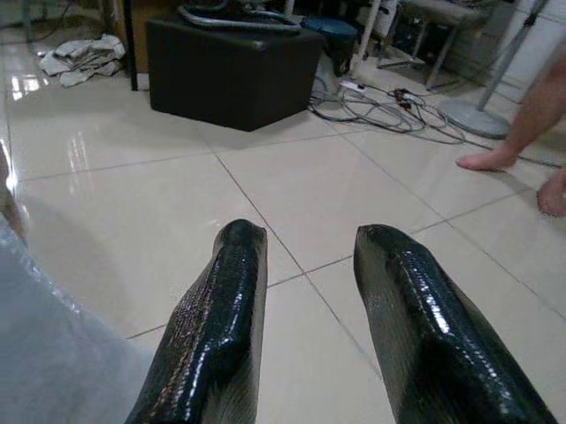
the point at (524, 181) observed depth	130 centimetres
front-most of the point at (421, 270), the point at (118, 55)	the point at (421, 270)
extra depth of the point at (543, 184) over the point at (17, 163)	41 centimetres
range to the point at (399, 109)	161 centimetres
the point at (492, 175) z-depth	129 centimetres
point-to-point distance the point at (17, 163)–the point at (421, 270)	110 centimetres
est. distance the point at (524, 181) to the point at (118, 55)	157 centimetres
